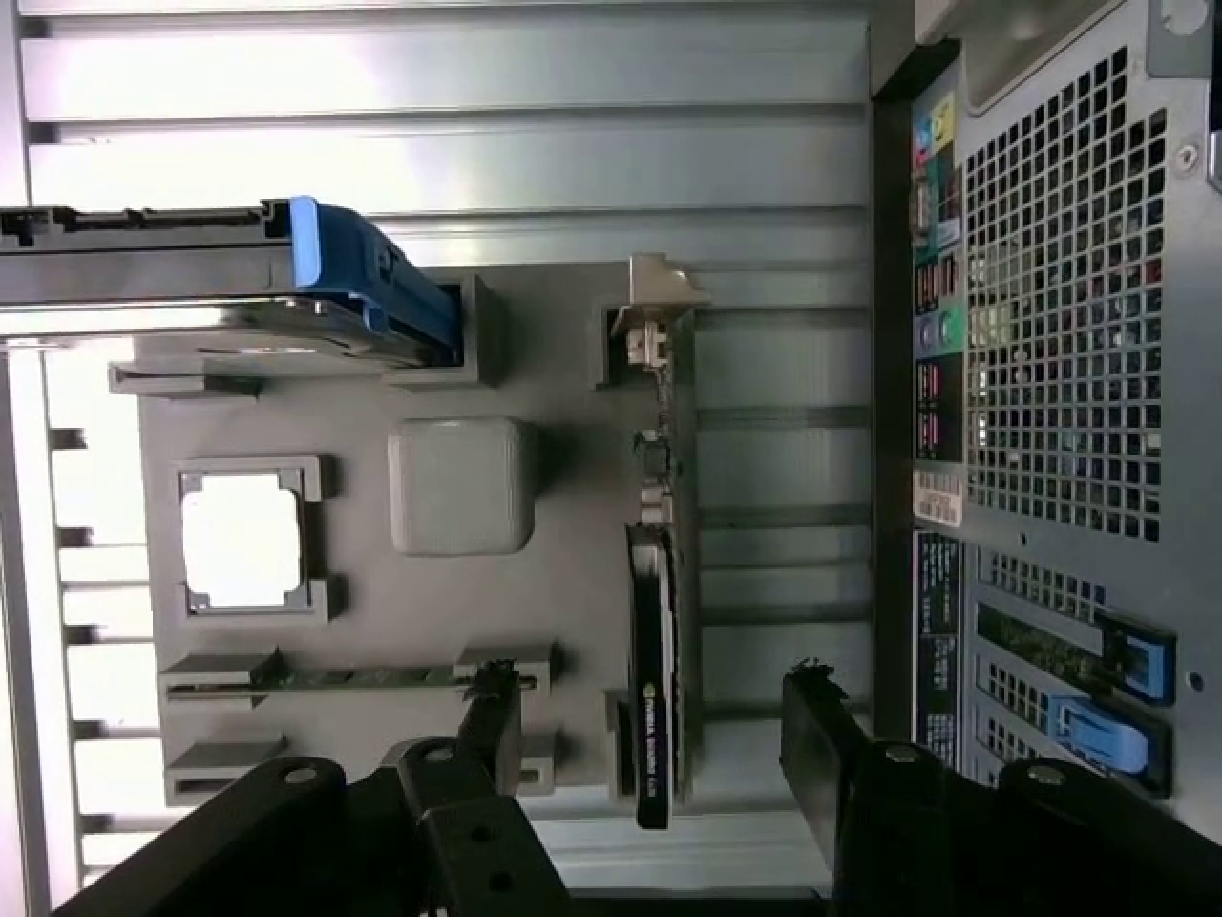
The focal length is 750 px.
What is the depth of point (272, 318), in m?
0.151
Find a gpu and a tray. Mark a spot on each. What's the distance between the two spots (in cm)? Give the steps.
Gpu: at (653, 650), depth ≈ 22.2 cm
Tray: at (564, 572), depth ≈ 29.9 cm
Difference in the image plane ≈ 3.3 cm
Depth difference = 29.9 - 22.2 = 7.7 cm
Distance = √(difference in the image plane² + depth difference²) = √(3.3² + 7.7²) = 8.4 cm
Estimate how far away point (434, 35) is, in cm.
29.0
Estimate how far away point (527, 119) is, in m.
0.292
